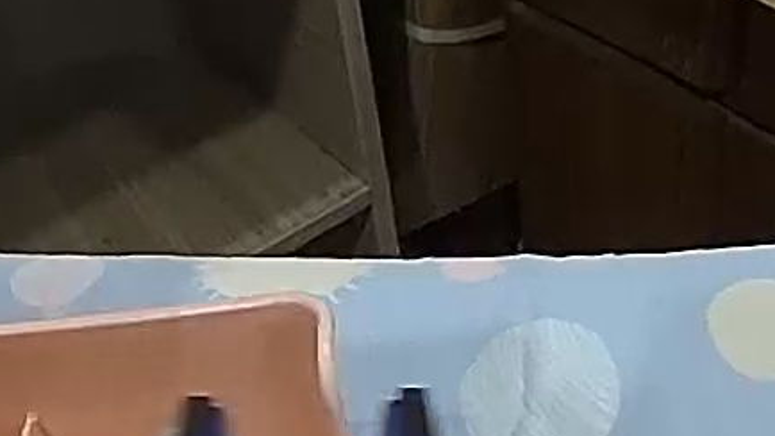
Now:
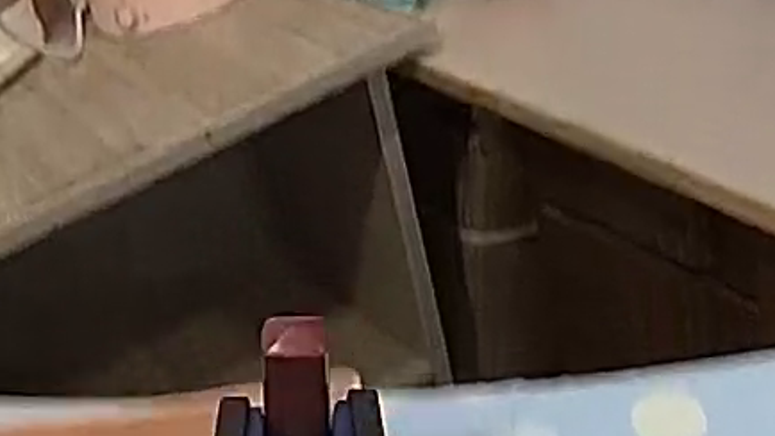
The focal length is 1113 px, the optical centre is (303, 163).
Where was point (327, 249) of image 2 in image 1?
[246, 40]
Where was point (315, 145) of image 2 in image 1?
out of view
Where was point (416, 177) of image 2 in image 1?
out of view
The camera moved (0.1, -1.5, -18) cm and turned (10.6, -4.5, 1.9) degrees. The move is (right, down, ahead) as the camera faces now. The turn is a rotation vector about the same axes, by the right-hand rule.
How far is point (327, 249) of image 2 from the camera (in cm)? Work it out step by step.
Same point in image 1: (246, 40)
Lens distortion: small
With the camera's turn undone = (246, 40) rotated by (-10.6, 4.5, -1.9) degrees = (333, 247)
Disparity in x = 333 − 327 = 6 px, too small to triangulate
Estimated depth ≈ 110.5 cm
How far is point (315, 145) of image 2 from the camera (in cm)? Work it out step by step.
Same point in image 1: out of view, so can't triangulate
Estimated depth ≈ 101.9 cm
